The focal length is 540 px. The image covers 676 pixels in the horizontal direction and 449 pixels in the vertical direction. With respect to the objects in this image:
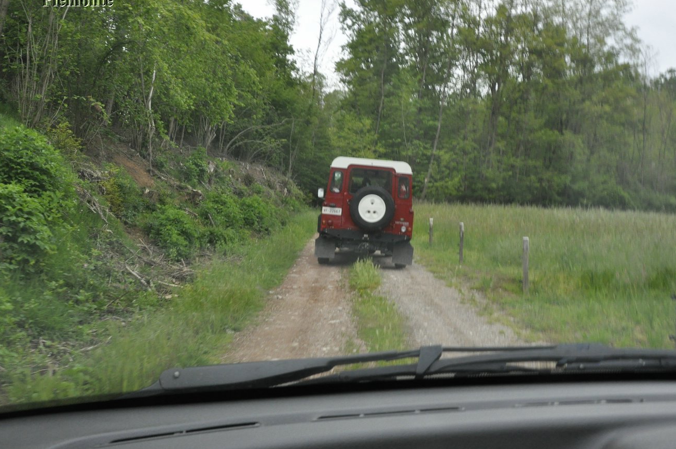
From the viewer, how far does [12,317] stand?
14.4ft

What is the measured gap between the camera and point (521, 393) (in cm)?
207

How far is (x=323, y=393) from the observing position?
2131mm

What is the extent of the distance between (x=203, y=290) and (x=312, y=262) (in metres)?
3.84

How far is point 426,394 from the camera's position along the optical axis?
2096 millimetres

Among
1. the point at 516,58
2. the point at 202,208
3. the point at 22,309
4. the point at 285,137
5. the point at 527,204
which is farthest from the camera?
the point at 202,208

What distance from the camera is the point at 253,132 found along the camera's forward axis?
10.8 meters

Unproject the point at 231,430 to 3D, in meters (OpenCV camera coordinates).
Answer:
(-0.37, 0.70, 1.86)

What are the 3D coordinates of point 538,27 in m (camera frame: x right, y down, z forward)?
(1.94, -1.90, 5.24)

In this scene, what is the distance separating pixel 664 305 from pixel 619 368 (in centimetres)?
266

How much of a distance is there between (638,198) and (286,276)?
4892mm

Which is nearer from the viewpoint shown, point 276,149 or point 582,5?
point 582,5

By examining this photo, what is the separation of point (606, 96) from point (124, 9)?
7.03 meters

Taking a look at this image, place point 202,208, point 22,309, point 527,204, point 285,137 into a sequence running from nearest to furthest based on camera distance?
1. point 22,309
2. point 527,204
3. point 285,137
4. point 202,208

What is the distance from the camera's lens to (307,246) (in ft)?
34.5

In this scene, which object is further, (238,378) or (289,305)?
(289,305)

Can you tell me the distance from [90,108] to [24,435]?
888cm

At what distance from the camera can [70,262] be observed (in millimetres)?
6057

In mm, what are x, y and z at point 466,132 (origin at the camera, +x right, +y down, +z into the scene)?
(1485, -1065, 6296)

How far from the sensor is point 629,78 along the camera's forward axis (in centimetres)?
558

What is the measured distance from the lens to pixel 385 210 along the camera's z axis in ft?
32.0

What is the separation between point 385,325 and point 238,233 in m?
5.68
